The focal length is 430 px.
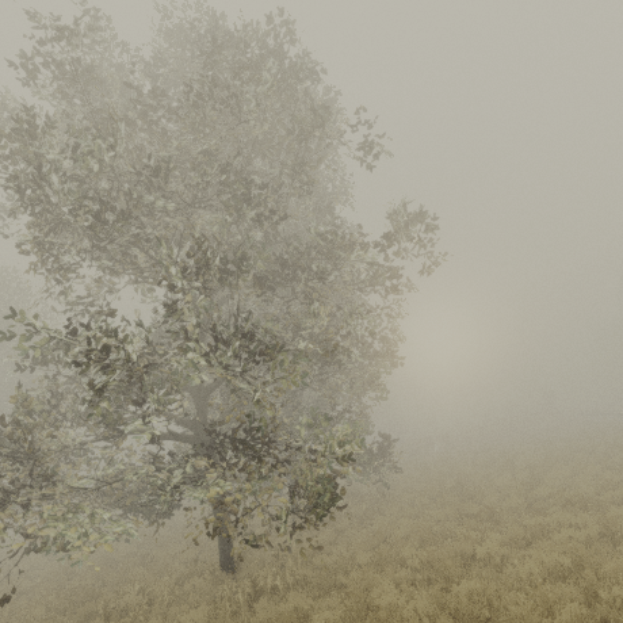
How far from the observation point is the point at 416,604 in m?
7.08

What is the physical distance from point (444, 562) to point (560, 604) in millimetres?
2722

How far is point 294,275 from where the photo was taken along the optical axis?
1102 centimetres

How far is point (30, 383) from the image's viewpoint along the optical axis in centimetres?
2777

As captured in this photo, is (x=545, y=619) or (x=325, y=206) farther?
(x=325, y=206)

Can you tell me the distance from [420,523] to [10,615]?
36.6 feet

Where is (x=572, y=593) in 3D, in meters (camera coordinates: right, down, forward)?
(4.03, 4.33, 6.39)

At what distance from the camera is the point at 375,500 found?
1853 centimetres

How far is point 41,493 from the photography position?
9332mm

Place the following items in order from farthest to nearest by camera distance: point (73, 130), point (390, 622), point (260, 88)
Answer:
point (260, 88)
point (73, 130)
point (390, 622)

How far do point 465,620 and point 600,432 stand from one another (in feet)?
89.4

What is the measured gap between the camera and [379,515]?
16.2m

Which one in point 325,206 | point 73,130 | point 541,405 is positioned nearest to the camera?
point 73,130

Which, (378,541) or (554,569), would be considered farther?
(378,541)

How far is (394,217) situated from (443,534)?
9.24 meters

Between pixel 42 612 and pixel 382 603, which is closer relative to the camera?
pixel 382 603

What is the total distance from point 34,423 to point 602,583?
11.2 m

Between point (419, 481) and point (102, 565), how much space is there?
1332 cm

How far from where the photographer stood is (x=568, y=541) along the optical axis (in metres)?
7.98

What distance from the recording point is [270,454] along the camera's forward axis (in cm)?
909

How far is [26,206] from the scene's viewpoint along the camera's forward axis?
851 cm

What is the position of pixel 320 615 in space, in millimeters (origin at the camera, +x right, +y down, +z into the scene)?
(197, 5234, 7549)

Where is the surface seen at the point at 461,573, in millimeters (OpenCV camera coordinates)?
(2818, 4852, 7893)
